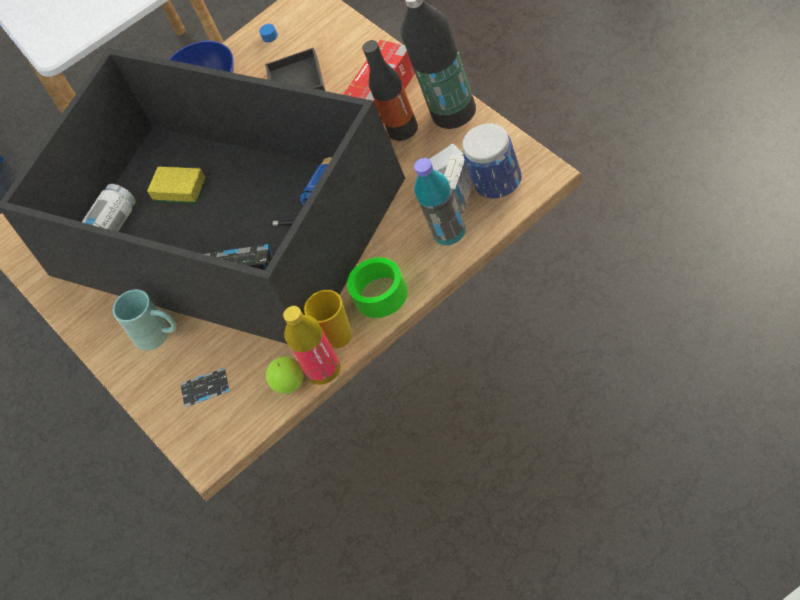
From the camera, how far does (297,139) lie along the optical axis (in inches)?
119.46

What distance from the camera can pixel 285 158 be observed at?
10.196 feet

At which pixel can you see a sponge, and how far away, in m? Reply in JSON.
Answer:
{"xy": [177, 185], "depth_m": 3.094}

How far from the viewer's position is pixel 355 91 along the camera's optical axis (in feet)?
10.077

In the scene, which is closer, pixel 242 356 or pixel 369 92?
pixel 242 356

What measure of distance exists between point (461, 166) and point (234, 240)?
0.462 metres

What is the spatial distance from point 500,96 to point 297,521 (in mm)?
1202

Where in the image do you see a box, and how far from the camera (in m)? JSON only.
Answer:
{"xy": [459, 180], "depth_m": 2.877}

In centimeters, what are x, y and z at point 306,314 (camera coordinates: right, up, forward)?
(-16.1, -2.5, 275.1)

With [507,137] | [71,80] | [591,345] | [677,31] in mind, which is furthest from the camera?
[71,80]

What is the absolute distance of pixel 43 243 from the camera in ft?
9.756

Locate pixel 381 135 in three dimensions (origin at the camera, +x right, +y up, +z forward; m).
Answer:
(-0.033, 0.297, 2.883)

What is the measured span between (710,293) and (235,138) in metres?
1.075

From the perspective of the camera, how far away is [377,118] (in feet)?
9.369

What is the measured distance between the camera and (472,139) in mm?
2855

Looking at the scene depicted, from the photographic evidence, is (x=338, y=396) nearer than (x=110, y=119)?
No

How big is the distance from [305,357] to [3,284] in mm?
1541

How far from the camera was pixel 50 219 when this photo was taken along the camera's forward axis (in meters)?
2.871

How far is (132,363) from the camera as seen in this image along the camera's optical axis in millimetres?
2918
